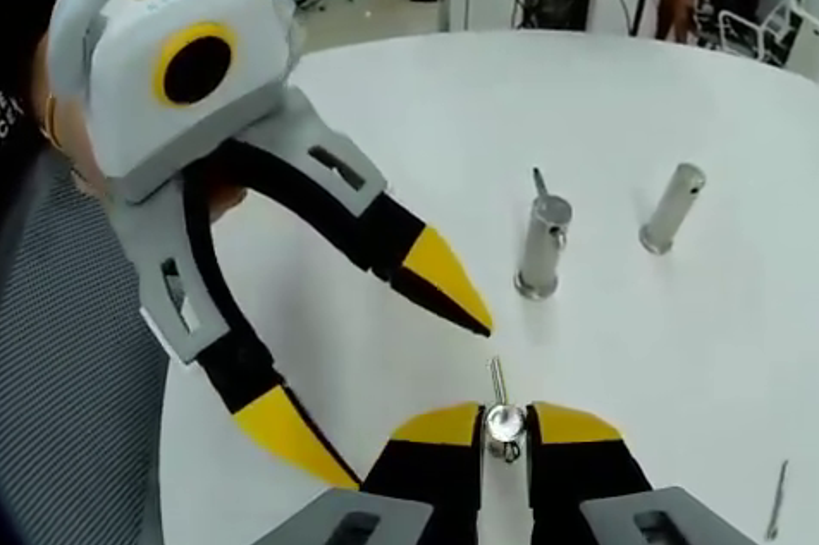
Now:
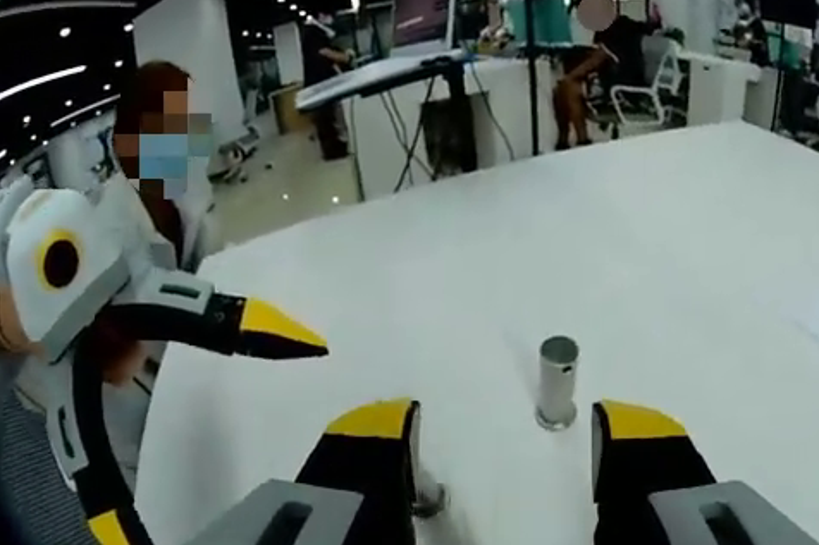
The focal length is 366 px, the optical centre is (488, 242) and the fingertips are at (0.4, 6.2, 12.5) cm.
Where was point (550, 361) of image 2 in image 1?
[685, 182]
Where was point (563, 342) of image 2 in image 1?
[696, 172]
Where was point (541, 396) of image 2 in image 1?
[653, 215]
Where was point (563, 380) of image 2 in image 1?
[684, 202]
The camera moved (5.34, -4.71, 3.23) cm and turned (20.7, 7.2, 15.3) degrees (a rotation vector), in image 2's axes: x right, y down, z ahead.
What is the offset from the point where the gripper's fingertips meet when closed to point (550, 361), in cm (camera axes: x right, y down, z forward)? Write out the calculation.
In image 1: (685, 182)
Lens distortion: too large to triangulate
Depth by eye ~ 16.9 cm
Right of the camera ~ 3.0 cm
Down from the camera ~ 5.8 cm
From the fingertips = (right, down, depth) - fingertips = (3.0, 5.8, 16.9) - (0.4, 6.2, 12.5) = (2.6, -0.4, 4.4) cm
If I closed now, would that point be between the fingertips? no
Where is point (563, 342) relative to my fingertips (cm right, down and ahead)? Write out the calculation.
In image 1: (696, 172)
Lens distortion: too large to triangulate
Depth by eye ~ 17.5 cm
Right of the camera ~ 3.8 cm
Down from the camera ~ 5.0 cm
From the fingertips = (right, down, depth) - fingertips = (3.8, 5.0, 17.5) - (0.4, 6.2, 12.5) = (3.4, -1.2, 5.0) cm
If I closed now, would that point be between the fingertips? no
